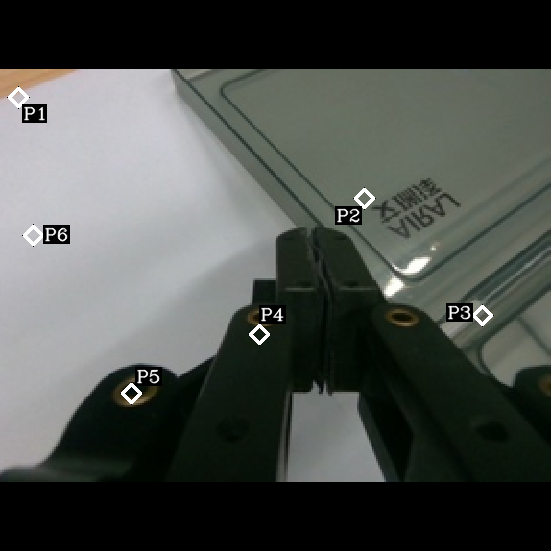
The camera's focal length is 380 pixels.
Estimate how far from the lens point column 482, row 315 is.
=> Approximately 8.7 cm.
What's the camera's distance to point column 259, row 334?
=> Approximately 7.3 cm.
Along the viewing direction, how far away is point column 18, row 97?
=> Approximately 14.4 cm.
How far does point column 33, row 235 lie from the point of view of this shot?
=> Approximately 12.5 cm.
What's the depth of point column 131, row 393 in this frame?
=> Approximately 6.1 cm.
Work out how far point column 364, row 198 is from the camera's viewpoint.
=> Approximately 12.2 cm.
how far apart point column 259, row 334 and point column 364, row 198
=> Approximately 6.9 cm.
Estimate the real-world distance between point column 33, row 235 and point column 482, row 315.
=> Approximately 13.6 cm.
